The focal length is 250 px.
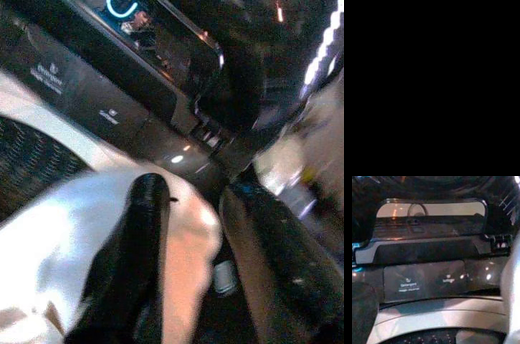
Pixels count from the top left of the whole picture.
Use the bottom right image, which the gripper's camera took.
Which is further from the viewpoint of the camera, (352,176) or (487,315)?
(487,315)

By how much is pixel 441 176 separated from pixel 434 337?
0.377 meters

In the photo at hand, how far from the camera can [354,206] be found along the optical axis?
399 millimetres

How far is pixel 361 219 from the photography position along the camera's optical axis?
0.410 metres

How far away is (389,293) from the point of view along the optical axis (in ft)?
1.544

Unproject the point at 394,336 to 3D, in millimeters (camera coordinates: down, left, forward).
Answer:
(166, 90, 535)

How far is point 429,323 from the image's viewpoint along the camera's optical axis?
559 mm

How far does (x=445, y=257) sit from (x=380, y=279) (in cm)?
13.3

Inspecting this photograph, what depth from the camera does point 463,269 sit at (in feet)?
1.675

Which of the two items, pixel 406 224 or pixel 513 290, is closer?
pixel 513 290

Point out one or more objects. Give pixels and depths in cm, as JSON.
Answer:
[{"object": "control panel", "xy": [425, 282], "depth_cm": 48.9}]

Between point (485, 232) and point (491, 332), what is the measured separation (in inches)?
9.01

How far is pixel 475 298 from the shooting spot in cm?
55.6

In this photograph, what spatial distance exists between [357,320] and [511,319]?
0.213 m

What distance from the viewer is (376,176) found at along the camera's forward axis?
1.302 feet

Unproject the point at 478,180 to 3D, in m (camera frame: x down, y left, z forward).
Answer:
(-0.144, -0.077, 0.456)

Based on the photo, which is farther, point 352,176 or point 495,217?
point 495,217

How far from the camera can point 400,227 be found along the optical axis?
47.6 cm
